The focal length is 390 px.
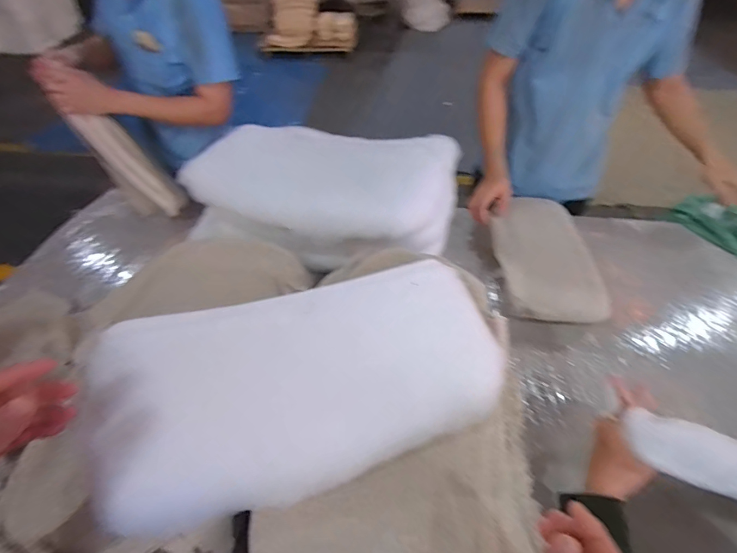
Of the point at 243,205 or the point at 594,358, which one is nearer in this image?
the point at 243,205

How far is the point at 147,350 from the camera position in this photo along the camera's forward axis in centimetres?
42.3

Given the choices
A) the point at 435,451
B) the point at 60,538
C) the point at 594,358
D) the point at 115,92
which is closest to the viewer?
the point at 60,538

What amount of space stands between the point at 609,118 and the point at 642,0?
269 millimetres

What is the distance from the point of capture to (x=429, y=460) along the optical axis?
1.617 feet

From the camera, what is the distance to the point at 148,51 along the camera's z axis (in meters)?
0.993

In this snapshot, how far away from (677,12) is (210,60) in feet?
3.832

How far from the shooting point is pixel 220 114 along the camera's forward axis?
1.152 m

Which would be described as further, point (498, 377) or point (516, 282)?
point (516, 282)

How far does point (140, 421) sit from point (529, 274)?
0.829 m

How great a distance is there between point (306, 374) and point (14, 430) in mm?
272

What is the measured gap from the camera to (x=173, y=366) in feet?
1.393

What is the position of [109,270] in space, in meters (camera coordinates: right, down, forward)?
(-0.719, -0.016, 1.067)

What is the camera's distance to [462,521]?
0.426 metres

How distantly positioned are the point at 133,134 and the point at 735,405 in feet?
5.374

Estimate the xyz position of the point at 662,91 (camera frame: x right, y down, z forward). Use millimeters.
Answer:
(789, -496, 1041)

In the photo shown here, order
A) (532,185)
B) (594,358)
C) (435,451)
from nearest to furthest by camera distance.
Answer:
(435,451) < (594,358) < (532,185)

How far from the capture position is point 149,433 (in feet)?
1.288

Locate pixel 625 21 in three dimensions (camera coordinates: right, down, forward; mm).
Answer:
(575, -570, 864)

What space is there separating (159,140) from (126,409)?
1.008m

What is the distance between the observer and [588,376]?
2.677ft

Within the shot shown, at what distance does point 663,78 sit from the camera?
40.12 inches

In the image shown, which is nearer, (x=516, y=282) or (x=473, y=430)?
(x=473, y=430)
